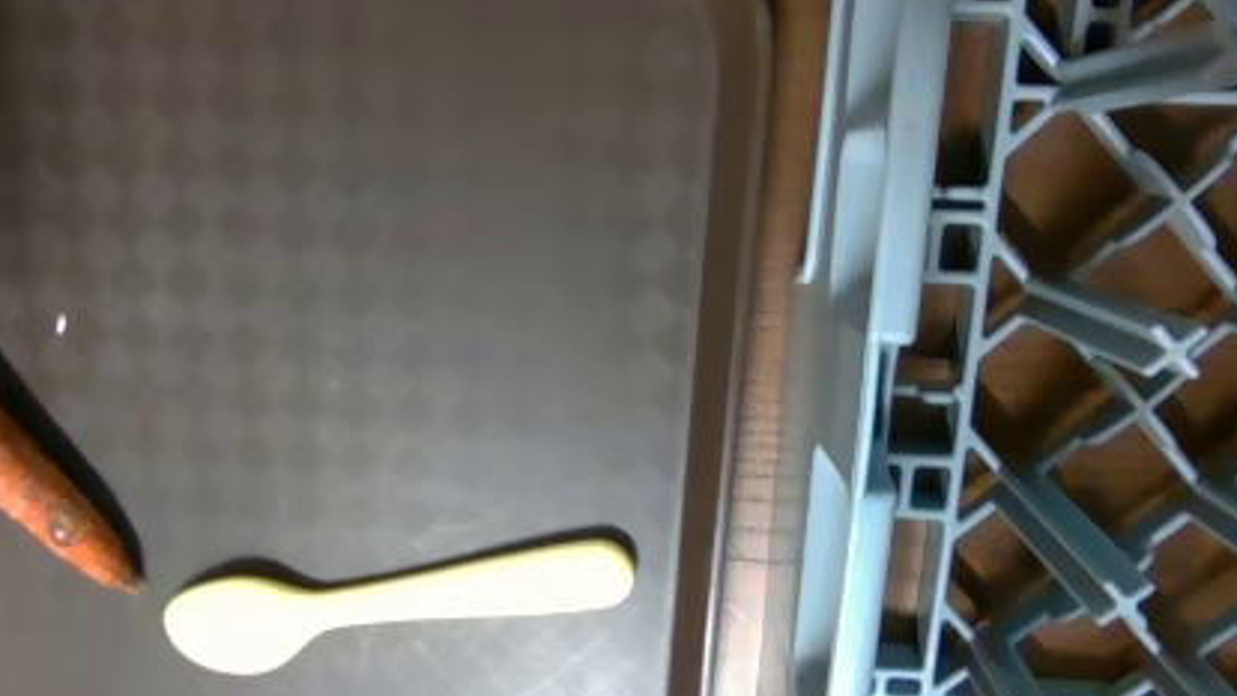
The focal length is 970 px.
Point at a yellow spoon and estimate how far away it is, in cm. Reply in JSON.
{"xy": [243, 622], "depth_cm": 32.1}
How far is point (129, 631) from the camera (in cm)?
33.3
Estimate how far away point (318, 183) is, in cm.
28.2
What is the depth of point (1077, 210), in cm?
26.2
